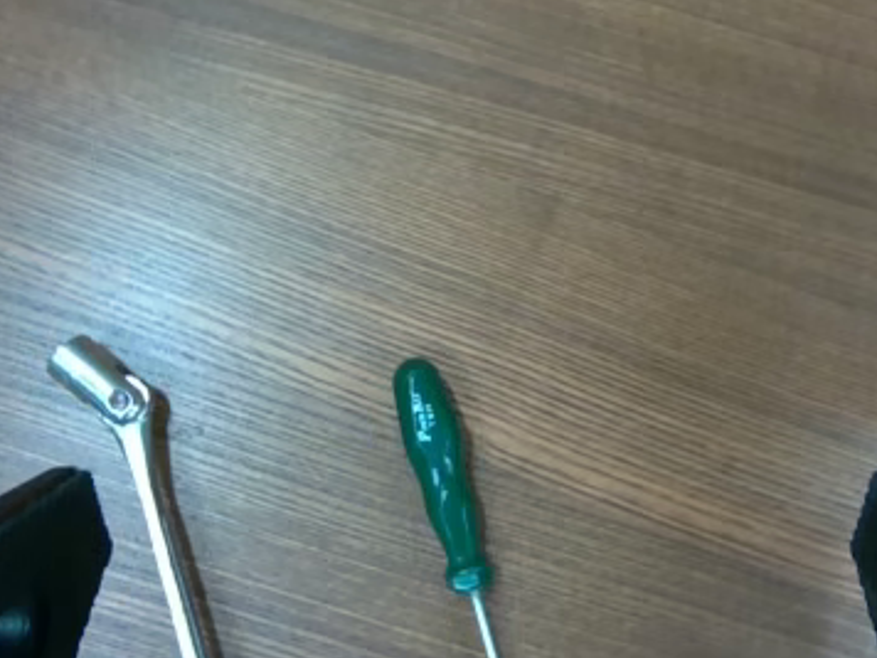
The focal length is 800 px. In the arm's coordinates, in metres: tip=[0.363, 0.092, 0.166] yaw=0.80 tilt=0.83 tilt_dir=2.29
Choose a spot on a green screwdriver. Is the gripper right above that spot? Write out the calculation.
Green screwdriver: pixel (427, 420)
Going straight down, the gripper lands at: (435, 524)
Error right in the picture ~ -0.004 m
Error up in the picture ~ 0.031 m
Picture right, in the arm's axes = (cos(yaw), sin(yaw)) = (cos(0.80), sin(0.80)) = (0.697, 0.717)
Picture up, in the arm's axes = (-sin(yaw), cos(yaw)) = (-0.717, 0.697)
Move = error right * picture right + error up * picture up = -0.004 * (0.697, 0.717) + 0.031 * (-0.717, 0.697) = (-0.025, 0.019) m
Target = tip + move = (0.363, 0.092) + (-0.025, 0.019) = (0.338, 0.111) m
Length of the move = sqrt((-0.025)**2 + 0.019**2) = 0.031 m
Lined up (within 0.02 m)? 0.031 >= 0.02, so no
